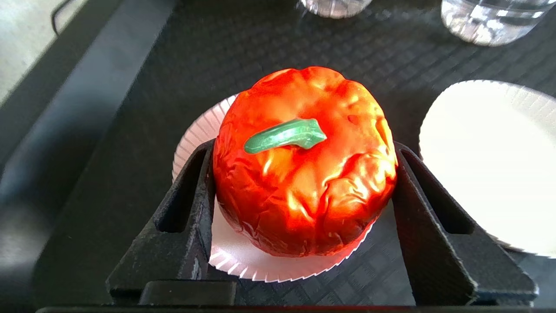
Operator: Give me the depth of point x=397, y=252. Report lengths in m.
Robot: 0.14
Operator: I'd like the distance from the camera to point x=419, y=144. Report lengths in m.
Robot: 0.16
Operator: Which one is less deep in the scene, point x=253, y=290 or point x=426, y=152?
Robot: point x=253, y=290
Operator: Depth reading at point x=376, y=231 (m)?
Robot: 0.14
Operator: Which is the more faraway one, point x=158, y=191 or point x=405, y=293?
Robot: point x=158, y=191
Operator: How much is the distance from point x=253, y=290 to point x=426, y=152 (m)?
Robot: 0.12
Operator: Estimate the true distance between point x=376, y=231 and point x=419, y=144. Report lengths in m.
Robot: 0.06
